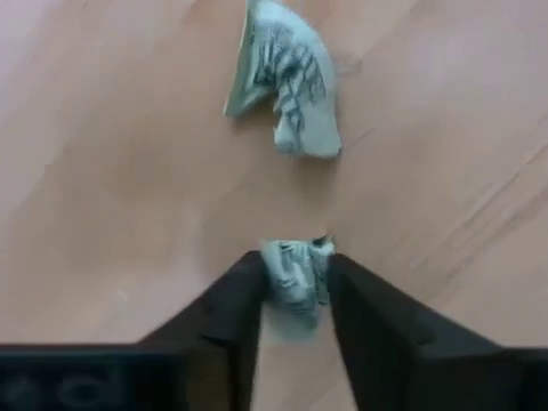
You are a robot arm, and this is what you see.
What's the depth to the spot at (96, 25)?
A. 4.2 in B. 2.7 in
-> A.
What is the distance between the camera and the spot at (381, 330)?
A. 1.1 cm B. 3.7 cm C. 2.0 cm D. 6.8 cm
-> D.
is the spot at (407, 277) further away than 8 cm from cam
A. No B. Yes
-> B.
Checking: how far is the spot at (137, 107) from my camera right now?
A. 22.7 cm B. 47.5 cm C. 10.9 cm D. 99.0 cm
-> C.
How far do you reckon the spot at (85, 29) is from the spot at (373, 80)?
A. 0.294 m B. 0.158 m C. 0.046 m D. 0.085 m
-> D.
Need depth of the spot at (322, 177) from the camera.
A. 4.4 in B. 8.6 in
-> A.
